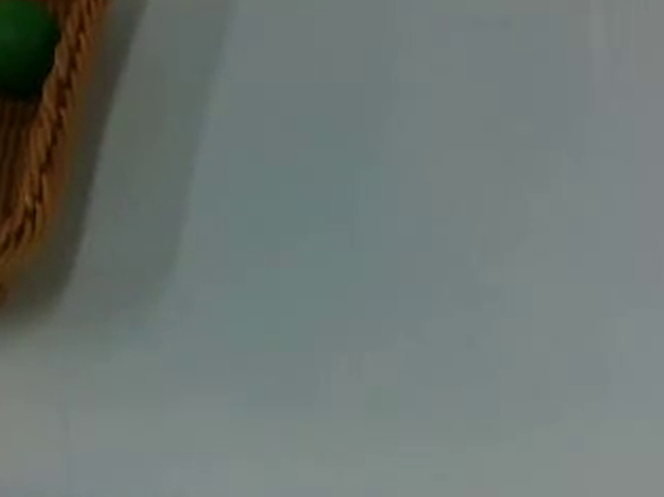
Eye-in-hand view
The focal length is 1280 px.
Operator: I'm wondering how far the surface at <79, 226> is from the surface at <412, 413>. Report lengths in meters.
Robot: about 0.183 meters
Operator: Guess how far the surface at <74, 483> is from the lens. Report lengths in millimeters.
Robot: about 479 millimeters
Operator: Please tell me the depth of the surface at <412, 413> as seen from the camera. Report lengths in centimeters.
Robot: about 50.1 centimeters
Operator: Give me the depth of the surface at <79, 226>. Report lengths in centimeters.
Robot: about 58.2 centimeters
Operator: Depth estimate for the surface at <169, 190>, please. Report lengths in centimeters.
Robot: about 59.8 centimeters
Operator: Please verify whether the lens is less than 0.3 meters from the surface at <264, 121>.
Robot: no
